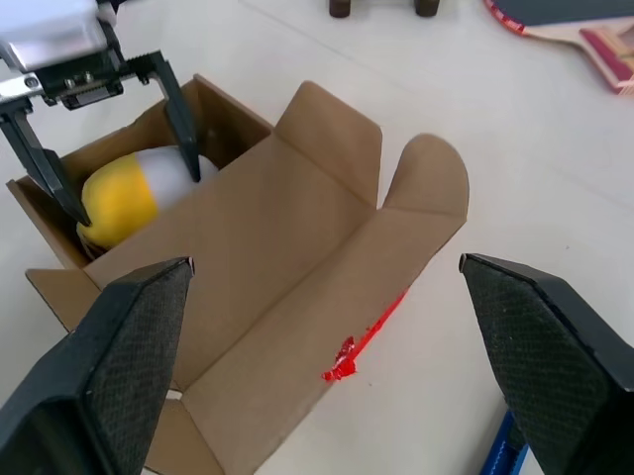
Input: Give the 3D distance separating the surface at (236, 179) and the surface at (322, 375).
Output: 13.4 centimeters
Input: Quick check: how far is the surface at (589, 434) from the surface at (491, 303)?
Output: 3.4 centimeters
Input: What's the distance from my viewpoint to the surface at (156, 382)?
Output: 7.6 centimeters
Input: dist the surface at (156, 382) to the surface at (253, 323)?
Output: 13.8 centimeters
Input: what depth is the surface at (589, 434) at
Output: 5.9 centimeters
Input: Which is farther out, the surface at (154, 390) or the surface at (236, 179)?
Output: The surface at (236, 179)
